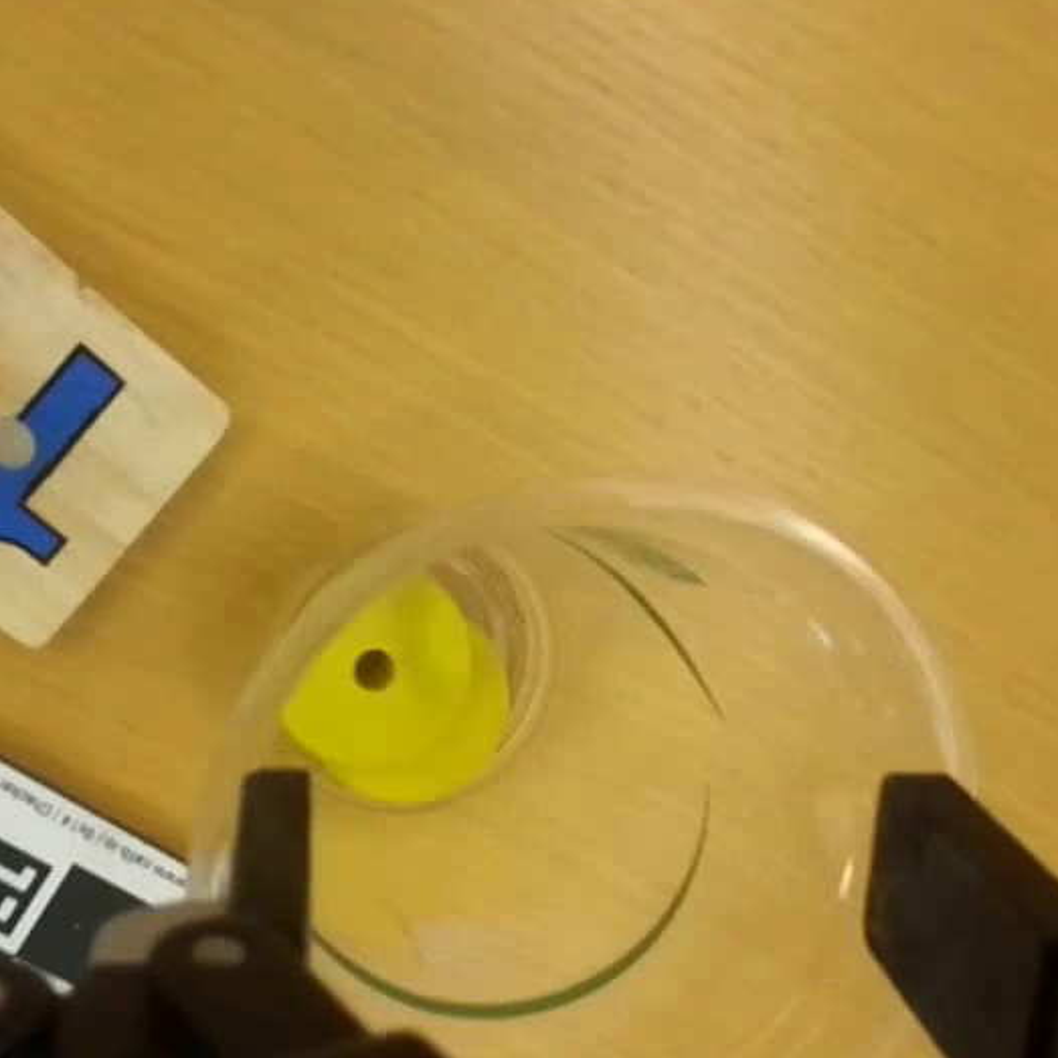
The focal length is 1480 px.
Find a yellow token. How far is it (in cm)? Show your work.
Pixel: (397, 707)
Edge pixels: (333, 780), (482, 632)
Apparent size = sqrt((482 - 333)^2 + (780 - 632)^2) = 210 px
Actual size ≈ 3.9 cm
Depth = focal length * actual size / apparent size = 1480 * 3.9 / 210 = 27.5 cm
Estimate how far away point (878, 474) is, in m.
0.286
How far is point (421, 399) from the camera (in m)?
0.265
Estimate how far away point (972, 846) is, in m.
0.146
